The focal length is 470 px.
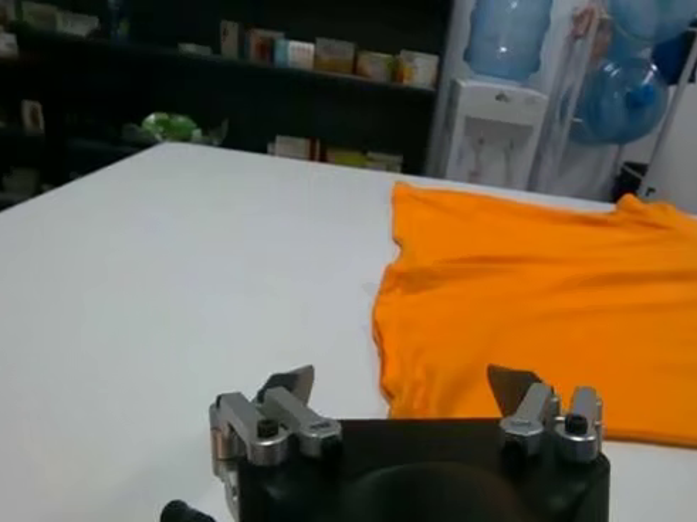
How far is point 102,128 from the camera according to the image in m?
1.93

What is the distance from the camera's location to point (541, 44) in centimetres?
154.0

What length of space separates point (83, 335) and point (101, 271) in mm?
82

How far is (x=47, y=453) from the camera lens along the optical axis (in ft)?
0.69

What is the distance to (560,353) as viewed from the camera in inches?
11.99

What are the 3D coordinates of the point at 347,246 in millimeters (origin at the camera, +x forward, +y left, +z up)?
(438, 0, 14)

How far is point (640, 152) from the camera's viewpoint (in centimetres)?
184.7

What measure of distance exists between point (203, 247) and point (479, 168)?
1395 mm

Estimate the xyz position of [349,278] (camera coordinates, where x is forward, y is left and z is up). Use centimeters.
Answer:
(37.9, -0.2, -1.4)

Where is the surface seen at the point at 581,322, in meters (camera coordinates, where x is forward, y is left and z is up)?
(0.345, -0.180, -0.047)

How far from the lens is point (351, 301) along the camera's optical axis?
1.142 feet

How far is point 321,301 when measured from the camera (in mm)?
344

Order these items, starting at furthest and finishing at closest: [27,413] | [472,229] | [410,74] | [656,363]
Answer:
[410,74]
[472,229]
[656,363]
[27,413]

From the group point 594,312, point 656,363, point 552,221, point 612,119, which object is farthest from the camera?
point 612,119

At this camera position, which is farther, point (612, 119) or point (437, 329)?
point (612, 119)

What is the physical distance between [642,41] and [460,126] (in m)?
0.64

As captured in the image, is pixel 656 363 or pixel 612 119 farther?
pixel 612 119

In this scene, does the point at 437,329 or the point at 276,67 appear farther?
the point at 276,67

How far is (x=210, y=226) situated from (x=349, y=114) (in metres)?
1.59

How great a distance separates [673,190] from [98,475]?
7.589 ft

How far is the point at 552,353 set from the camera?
0.997ft

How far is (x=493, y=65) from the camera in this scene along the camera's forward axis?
1559mm

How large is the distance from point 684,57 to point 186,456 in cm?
182.4
